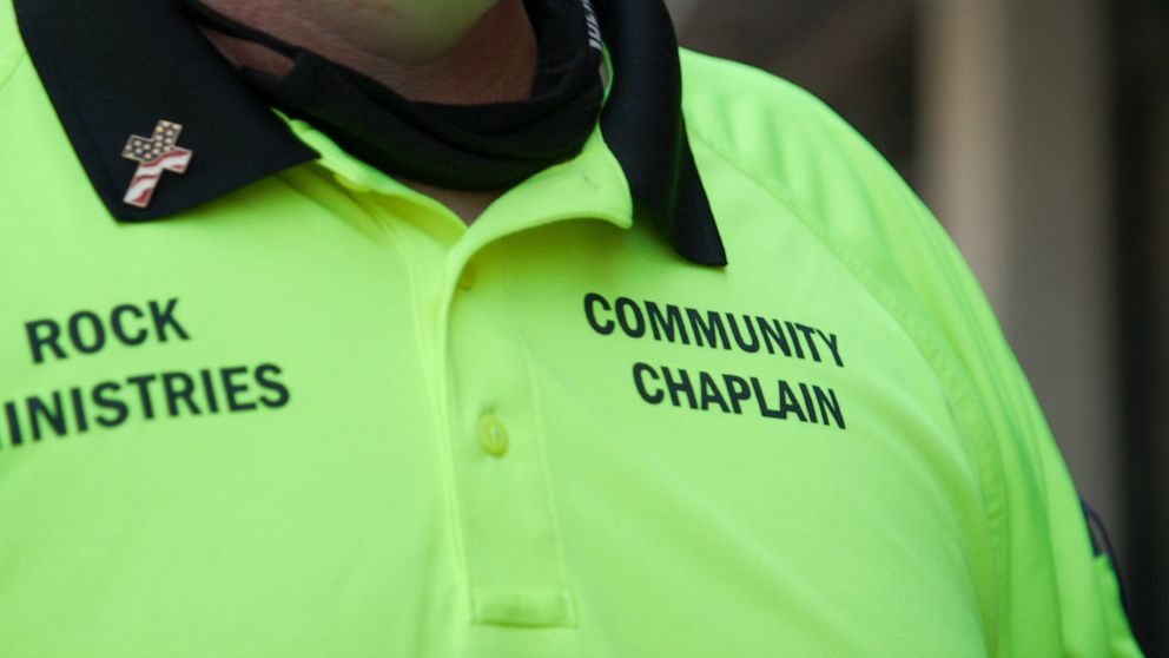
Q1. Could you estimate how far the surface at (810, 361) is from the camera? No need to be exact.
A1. roughly 0.79 meters

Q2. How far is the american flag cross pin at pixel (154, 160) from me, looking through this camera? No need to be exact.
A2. roughly 0.70 meters

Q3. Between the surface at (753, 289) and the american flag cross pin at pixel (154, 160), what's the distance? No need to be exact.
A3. roughly 0.19 meters

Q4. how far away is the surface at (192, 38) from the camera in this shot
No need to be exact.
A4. roughly 0.73 meters

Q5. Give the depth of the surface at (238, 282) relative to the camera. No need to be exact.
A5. roughly 0.70 meters

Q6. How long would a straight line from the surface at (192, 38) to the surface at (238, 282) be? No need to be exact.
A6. roughly 0.08 meters

